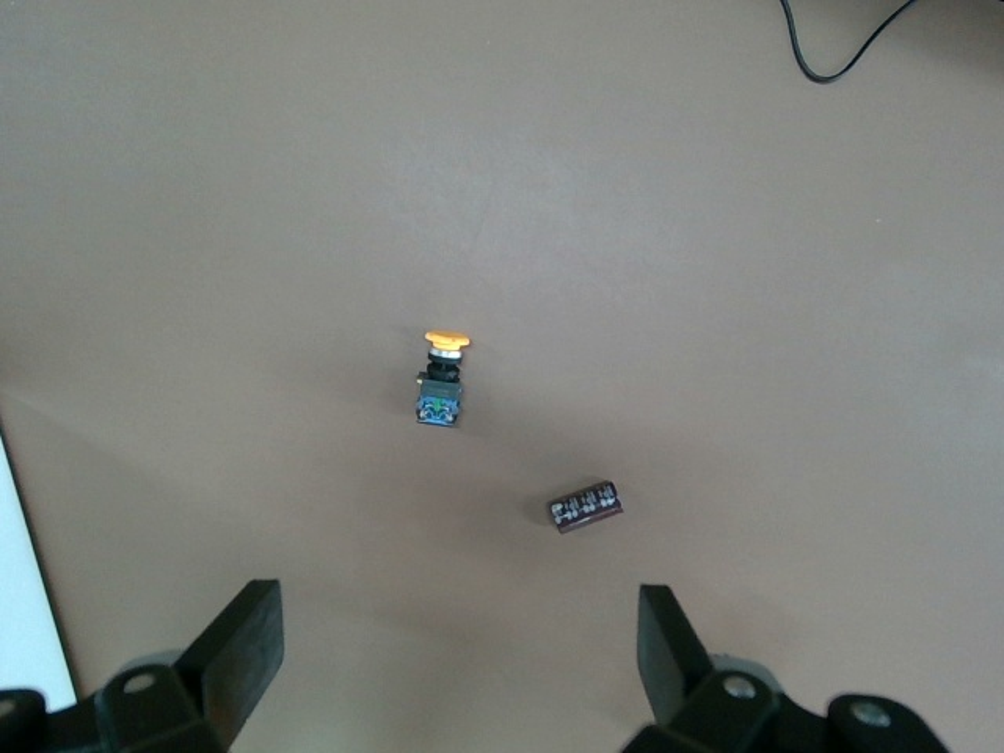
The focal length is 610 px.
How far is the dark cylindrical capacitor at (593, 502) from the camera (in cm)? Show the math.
Actual span ≈ 6.2 cm
Endpoints: (553, 518), (617, 494)
Span in the image = √((617 − 553)² + (518 − 494)²) = 68 px
Distance from the camera = focal length × actual span / span in the image = 610 × 6.2 / 68 = 55.6 cm
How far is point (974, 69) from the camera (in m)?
0.511
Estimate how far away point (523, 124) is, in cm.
51.9
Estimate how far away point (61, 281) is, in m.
0.540
